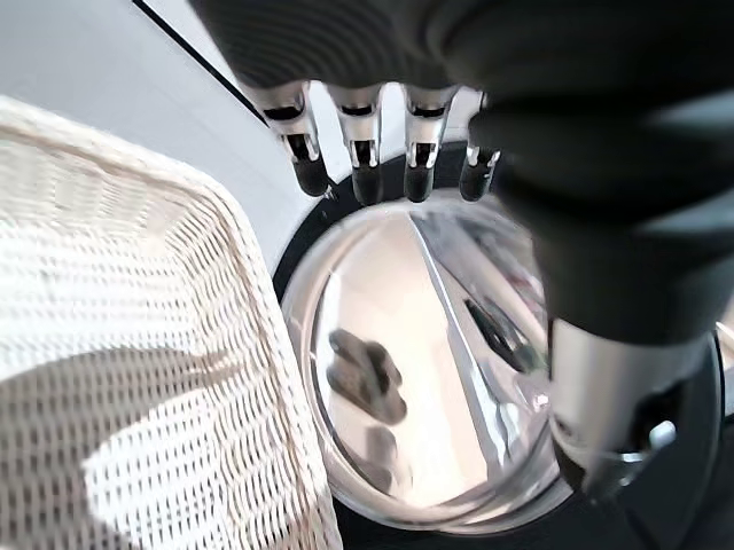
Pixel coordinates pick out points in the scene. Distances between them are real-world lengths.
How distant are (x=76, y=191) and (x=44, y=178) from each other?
0.018 meters

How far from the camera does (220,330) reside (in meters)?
0.269

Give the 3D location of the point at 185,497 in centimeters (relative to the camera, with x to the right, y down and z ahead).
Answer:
(-11.8, 12.5, 22.0)

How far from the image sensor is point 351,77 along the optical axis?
0.251 ft

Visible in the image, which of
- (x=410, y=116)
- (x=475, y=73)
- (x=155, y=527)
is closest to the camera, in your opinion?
(x=475, y=73)

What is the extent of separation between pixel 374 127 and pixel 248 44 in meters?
0.074

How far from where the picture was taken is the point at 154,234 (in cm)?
28.3

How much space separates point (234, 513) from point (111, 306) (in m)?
0.160

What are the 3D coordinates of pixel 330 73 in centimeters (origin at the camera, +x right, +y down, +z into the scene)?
(-1.0, -4.7, 7.7)

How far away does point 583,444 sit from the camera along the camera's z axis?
3.22 inches

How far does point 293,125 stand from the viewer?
0.124m

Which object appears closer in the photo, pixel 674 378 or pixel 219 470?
pixel 674 378

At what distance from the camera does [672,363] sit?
63 mm

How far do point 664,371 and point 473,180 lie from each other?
0.120 metres

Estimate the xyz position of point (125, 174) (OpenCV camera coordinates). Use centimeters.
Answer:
(-16.9, -8.1, 24.2)

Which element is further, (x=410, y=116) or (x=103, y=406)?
(x=103, y=406)

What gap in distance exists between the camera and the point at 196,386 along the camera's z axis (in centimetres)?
25.7

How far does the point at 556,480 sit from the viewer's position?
270mm

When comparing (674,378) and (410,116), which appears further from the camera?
(410,116)

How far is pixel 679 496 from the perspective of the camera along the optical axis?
0.806 ft

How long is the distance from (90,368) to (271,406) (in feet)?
0.358

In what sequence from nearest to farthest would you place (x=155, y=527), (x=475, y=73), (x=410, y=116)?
(x=475, y=73)
(x=410, y=116)
(x=155, y=527)
